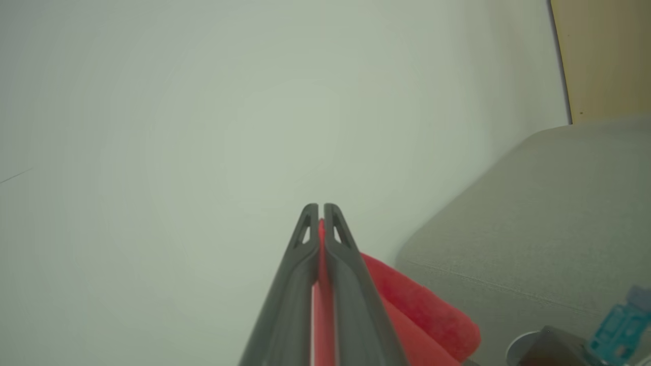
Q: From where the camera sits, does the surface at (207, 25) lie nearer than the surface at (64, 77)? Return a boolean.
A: False
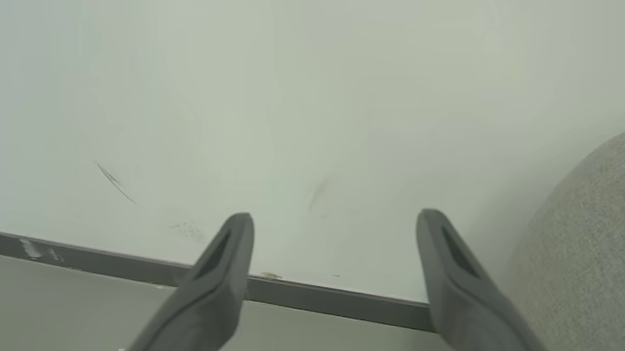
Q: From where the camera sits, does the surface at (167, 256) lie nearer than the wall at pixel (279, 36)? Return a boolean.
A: False
